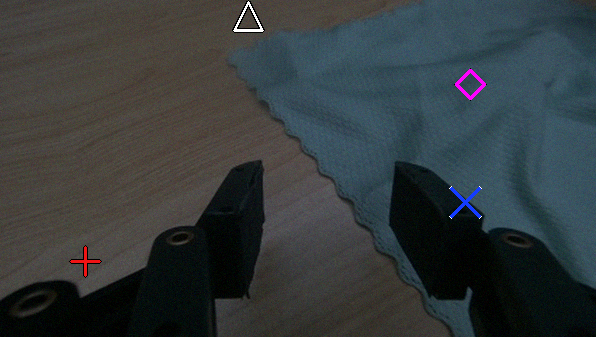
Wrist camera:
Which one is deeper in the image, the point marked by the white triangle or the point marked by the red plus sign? point marked by the white triangle
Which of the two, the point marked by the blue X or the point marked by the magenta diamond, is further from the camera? point marked by the magenta diamond
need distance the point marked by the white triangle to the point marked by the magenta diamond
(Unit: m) 0.156
